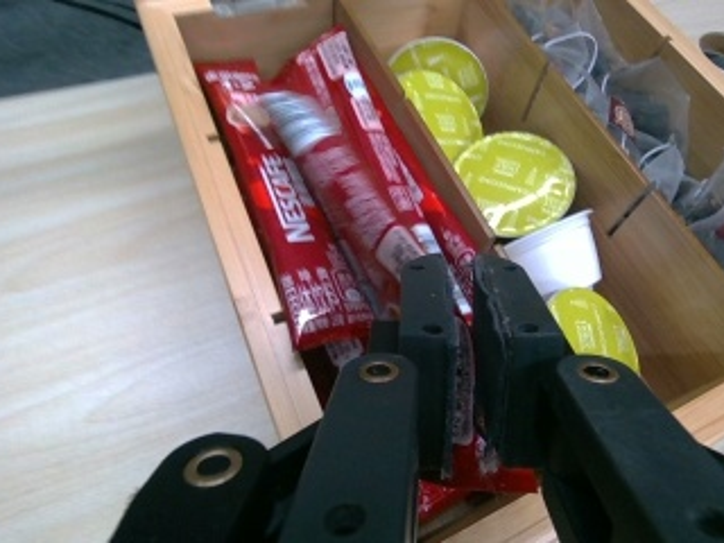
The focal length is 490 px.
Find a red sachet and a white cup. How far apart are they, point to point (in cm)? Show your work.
Red sachet: pixel (324, 302), depth ~ 13.8 cm
White cup: pixel (555, 252), depth ~ 18.9 cm
Gap in the image plane ~ 8.1 cm
Depth gap = 18.9 - 13.8 = 5.1 cm
Straight-line distance = sqrt(gap in the image plane**2 + depth gap**2) = sqrt(8.1**2 + 5.1**2) = 9.6 cm
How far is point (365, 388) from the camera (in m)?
0.068
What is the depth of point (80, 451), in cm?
17.8
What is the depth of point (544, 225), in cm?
20.2
